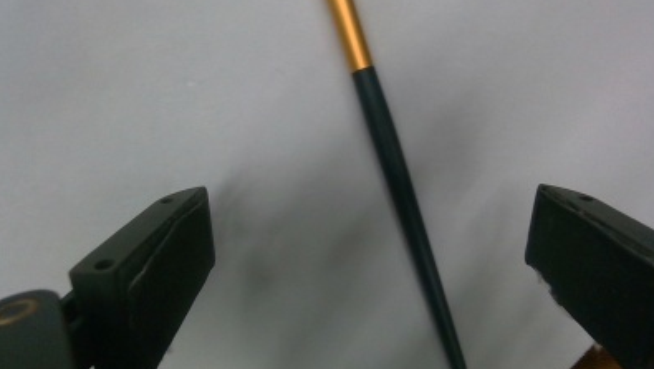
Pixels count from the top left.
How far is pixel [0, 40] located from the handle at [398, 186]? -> approximately 12cm
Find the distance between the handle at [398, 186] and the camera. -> approximately 11cm
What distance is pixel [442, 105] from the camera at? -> approximately 12cm
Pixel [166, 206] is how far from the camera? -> approximately 8cm
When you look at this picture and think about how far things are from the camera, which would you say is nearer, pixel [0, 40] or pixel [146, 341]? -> pixel [146, 341]
